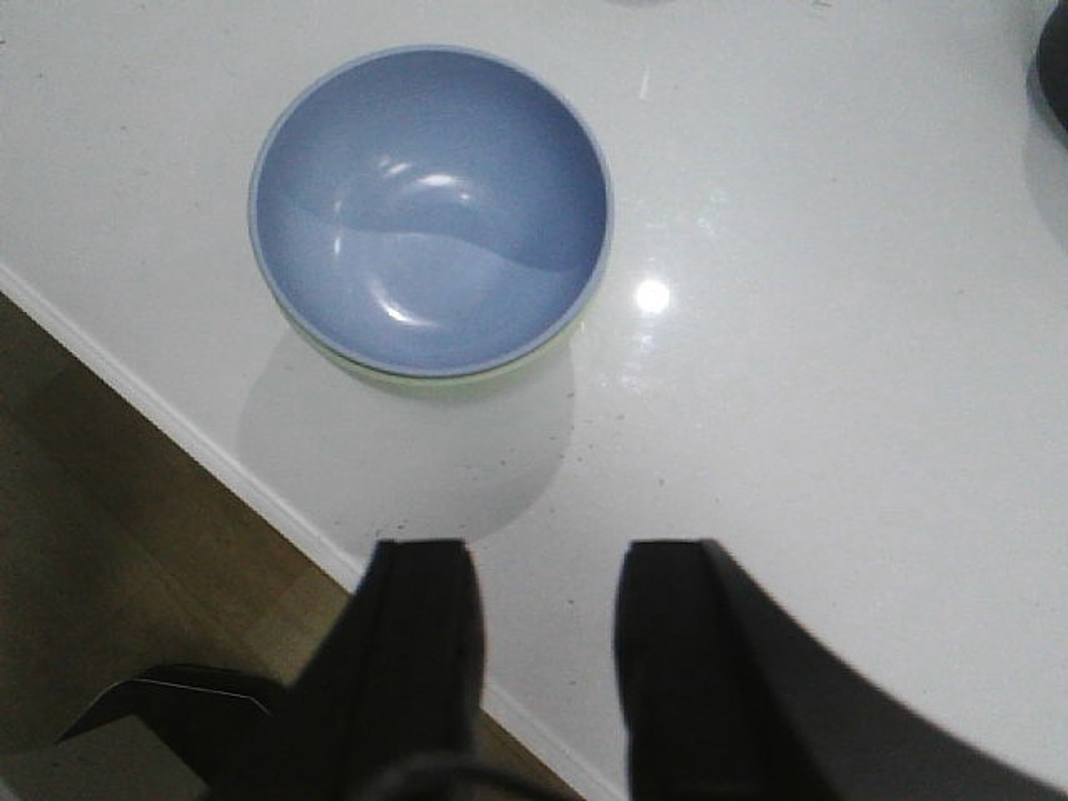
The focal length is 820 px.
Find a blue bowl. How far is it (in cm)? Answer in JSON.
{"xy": [428, 207], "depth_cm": 36.6}
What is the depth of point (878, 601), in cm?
31.9
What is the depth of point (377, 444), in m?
0.34
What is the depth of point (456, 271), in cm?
36.3
